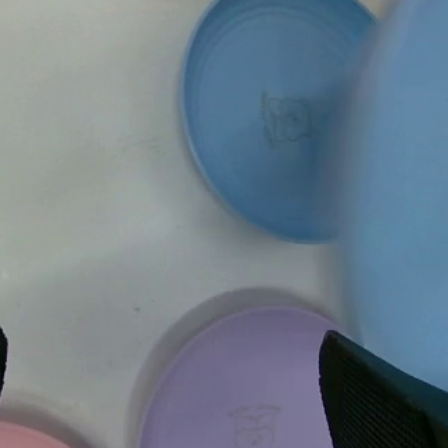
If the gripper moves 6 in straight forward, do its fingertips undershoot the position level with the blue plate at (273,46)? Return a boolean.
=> true
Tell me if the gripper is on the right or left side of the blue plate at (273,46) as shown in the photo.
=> left
